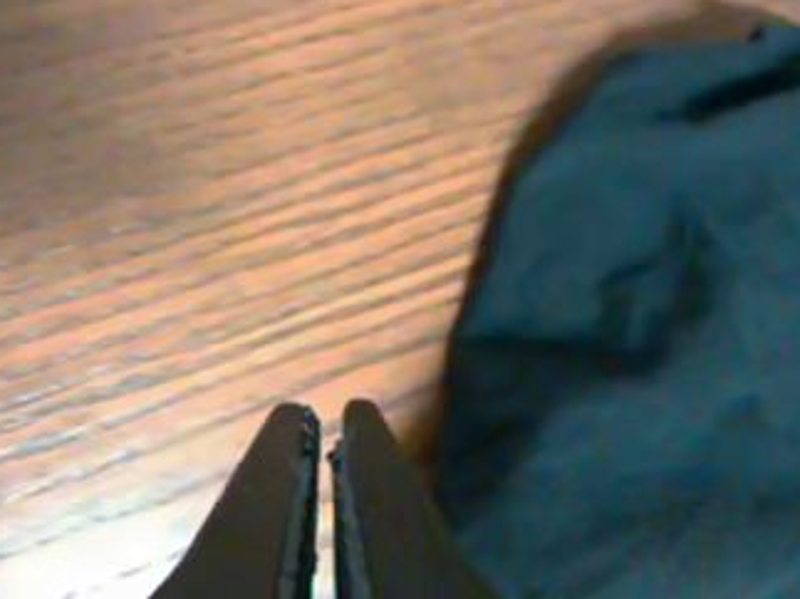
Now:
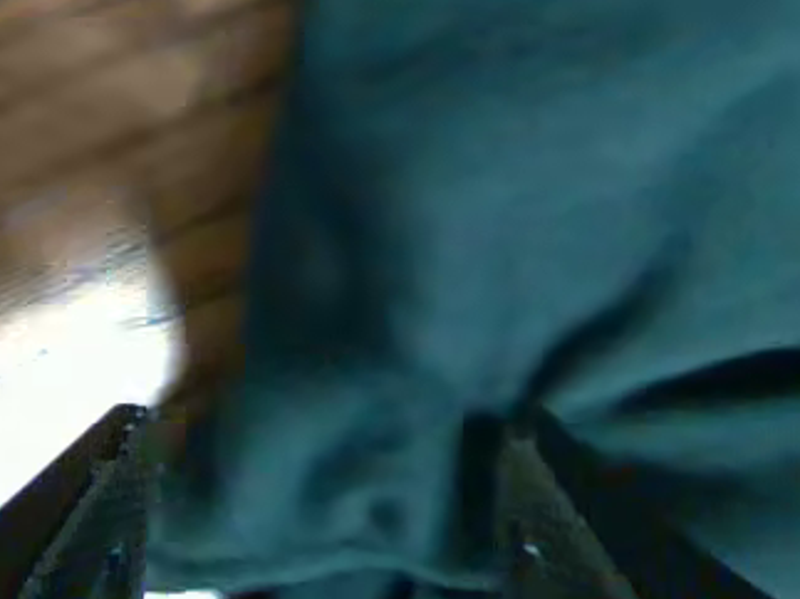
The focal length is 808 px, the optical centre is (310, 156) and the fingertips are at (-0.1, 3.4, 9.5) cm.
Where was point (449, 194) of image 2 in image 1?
[534, 445]
